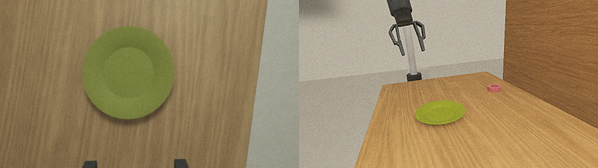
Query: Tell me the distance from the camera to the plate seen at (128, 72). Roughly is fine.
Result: Around 37 centimeters.
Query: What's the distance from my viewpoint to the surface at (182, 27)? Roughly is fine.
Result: Around 37 centimeters.
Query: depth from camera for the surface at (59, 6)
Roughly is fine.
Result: Around 39 centimeters.
